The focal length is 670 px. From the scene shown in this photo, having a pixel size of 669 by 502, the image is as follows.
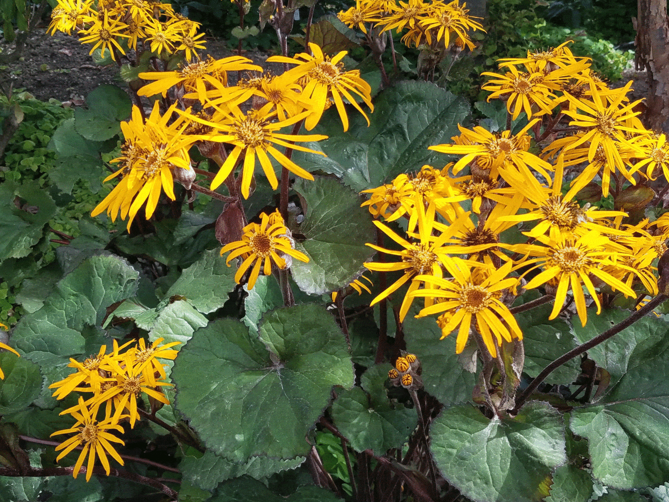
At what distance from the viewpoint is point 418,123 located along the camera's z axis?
1.71 metres

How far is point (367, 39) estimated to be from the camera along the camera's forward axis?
2059mm

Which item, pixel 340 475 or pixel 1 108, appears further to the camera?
pixel 1 108

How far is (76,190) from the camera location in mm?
3295

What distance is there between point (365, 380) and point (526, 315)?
0.36 meters

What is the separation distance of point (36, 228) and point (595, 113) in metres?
1.85

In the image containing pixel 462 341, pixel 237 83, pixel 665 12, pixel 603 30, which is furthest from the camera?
pixel 603 30

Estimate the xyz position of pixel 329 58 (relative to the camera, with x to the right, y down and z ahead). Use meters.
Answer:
(-0.01, -0.50, 1.74)

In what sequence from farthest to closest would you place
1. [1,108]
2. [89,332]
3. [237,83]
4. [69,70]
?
[69,70], [1,108], [89,332], [237,83]

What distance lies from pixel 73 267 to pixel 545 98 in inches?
60.6

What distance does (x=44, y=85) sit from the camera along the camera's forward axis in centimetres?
417

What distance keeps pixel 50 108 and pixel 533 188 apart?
3.42 m

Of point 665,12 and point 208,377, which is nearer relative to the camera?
point 208,377

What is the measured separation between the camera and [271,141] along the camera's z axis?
116cm

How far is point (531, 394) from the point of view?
1.26m

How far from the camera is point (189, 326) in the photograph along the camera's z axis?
1542mm

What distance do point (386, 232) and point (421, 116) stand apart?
718 mm

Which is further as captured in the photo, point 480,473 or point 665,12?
point 665,12

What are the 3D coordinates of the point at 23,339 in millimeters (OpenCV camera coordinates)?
(-809, 231, 1706)

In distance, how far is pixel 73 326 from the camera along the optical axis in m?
1.77

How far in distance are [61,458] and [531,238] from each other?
1.09 meters

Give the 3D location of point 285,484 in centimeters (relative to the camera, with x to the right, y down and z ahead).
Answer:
(-11, 53, 149)

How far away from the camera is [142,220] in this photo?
227 cm
